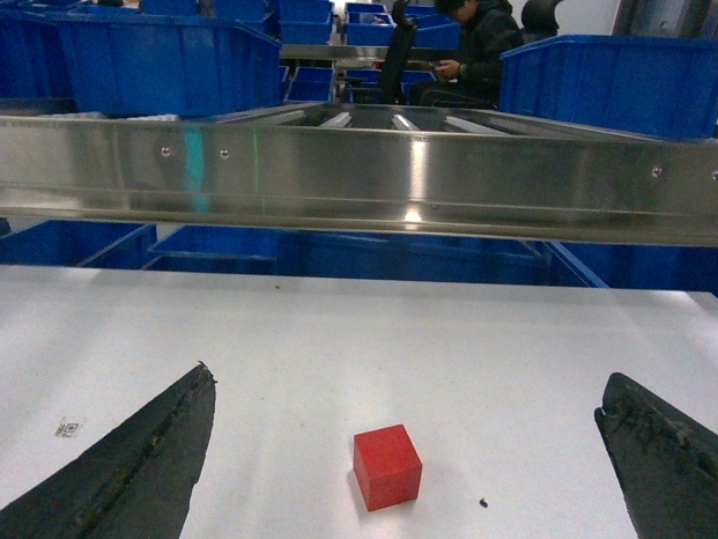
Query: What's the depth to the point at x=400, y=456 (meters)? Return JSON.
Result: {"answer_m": 0.29}
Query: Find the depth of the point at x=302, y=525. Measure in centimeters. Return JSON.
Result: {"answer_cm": 29}
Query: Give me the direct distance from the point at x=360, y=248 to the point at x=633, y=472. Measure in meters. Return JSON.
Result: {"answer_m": 0.71}
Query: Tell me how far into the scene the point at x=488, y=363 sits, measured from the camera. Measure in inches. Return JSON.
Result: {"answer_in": 17}
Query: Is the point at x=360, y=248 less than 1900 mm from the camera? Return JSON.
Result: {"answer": true}
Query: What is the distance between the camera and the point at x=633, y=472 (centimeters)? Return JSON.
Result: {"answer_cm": 9}
